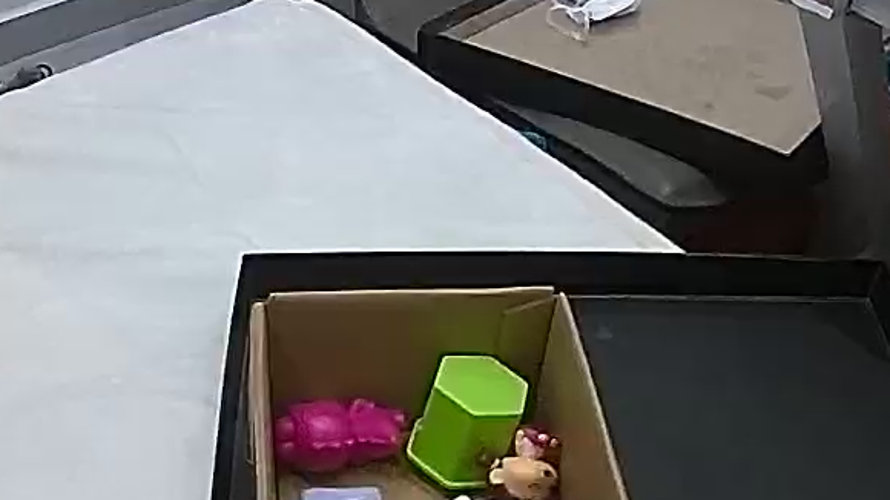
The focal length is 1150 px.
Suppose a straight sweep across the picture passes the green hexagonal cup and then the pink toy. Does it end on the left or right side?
left

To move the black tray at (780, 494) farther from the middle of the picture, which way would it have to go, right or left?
right

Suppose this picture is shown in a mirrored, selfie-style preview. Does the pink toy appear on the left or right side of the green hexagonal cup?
right

